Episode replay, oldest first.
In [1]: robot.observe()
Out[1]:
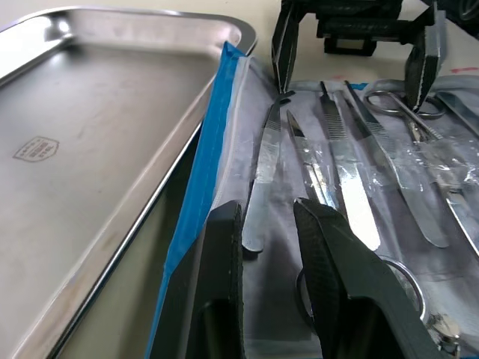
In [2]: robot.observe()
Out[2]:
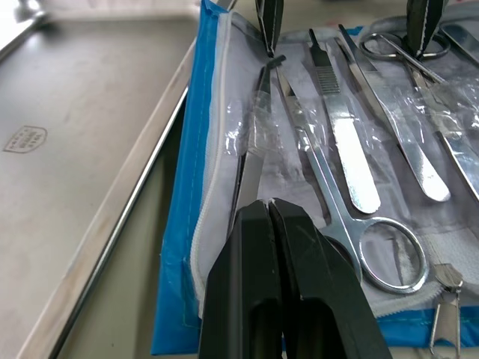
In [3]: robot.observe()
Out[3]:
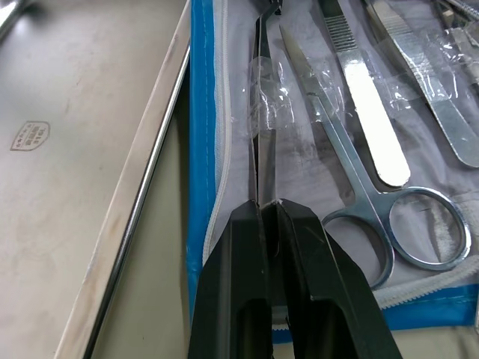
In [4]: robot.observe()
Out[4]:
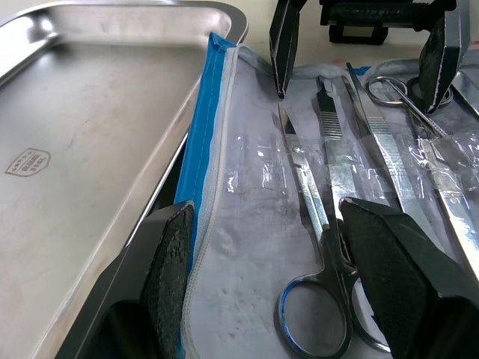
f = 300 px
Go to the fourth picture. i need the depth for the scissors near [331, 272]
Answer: ~99 millimeters
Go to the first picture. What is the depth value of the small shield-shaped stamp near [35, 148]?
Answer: ~176 millimeters
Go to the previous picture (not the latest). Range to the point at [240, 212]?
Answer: ~84 millimeters
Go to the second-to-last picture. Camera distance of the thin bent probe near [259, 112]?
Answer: ~118 millimeters
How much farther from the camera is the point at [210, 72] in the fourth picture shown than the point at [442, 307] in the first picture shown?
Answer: 53 millimeters
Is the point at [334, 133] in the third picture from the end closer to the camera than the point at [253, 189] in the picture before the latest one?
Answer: Nope
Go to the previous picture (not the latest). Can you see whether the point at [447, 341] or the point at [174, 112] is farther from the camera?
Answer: The point at [174, 112]
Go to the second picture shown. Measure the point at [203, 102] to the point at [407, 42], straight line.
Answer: ~119 millimeters
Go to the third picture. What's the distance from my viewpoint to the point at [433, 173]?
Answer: ~102 millimeters
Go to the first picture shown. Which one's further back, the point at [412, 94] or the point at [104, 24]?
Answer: The point at [104, 24]
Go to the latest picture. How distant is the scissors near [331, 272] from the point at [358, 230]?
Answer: ~23 millimeters
